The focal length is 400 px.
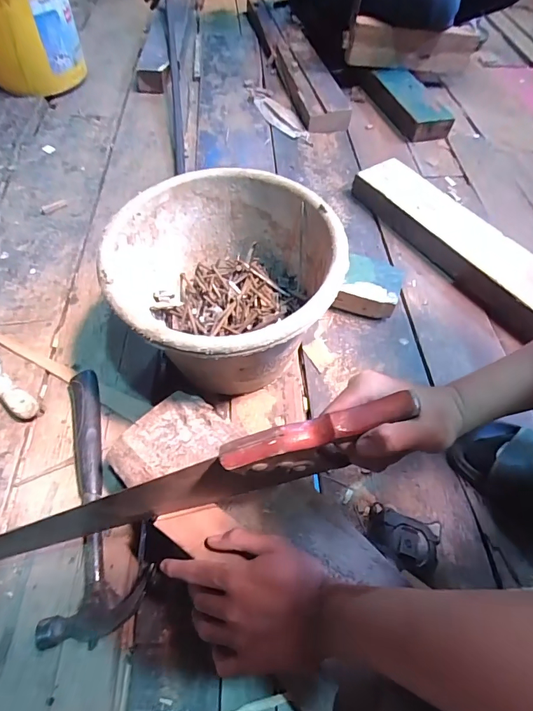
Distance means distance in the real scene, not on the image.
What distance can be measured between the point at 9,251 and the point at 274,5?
3.752 ft

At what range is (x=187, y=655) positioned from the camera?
0.42m

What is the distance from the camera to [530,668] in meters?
0.16

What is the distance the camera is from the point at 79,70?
39.49 inches

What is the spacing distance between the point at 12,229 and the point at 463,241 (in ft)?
2.73

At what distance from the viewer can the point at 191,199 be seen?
0.54 metres

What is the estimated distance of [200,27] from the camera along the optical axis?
126.6 cm

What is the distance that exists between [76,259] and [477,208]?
0.80 metres

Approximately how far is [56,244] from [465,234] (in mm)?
744

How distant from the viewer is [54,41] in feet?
3.07

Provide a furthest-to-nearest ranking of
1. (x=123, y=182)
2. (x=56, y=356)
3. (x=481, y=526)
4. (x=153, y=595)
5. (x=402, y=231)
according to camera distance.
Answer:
(x=123, y=182) → (x=402, y=231) → (x=56, y=356) → (x=481, y=526) → (x=153, y=595)

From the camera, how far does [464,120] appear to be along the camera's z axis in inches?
38.14

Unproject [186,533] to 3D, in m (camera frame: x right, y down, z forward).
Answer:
(-0.077, 0.172, 0.384)

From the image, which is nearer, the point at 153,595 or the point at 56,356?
the point at 153,595

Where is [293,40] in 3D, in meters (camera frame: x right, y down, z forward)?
(0.076, -0.890, 1.124)

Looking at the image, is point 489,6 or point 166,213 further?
point 489,6

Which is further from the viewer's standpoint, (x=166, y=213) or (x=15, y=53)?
(x=15, y=53)

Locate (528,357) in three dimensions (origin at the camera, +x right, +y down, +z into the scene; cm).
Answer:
(20.0, 0.2, 30.3)

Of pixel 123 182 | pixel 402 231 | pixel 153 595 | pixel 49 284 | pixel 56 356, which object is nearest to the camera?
pixel 153 595

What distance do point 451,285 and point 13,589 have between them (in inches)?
30.65

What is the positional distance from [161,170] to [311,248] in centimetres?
52.5

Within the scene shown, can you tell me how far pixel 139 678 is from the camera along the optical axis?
16.12 inches

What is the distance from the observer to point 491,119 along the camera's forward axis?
999 millimetres
